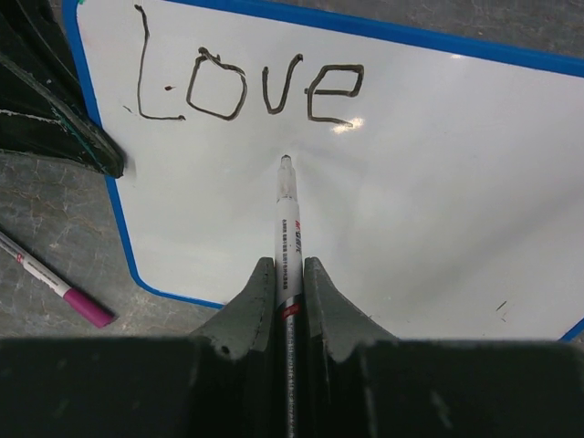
(1) I need the actual distance from pixel (403, 147) to pixel (136, 216), not the on-screen one. Give it in inches.
Solution: Close to 6.4 inches.
(2) What's the depth of pixel (64, 411) in this frame? Give it in inches.
Solution: Roughly 1.2 inches from the viewpoint.
(3) What is the distance between pixel (531, 214) and pixel (68, 61), measured point to point? Give it in inches.
Solution: They're about 9.5 inches apart.
(4) Out of pixel (259, 251) and pixel (403, 147), which is closer in?
Solution: Pixel (403, 147) is nearer.
(5) How far is pixel (531, 214) from me, looking through this camera? Give it in inches.
Solution: The depth is 7.5 inches.
(6) Check whether pixel (136, 216) lies at a greater depth than pixel (132, 21). Return a boolean.
Solution: true
(7) What's the distance to pixel (68, 61) from the camera position? Give it in inches.
Solution: 7.7 inches, roughly.
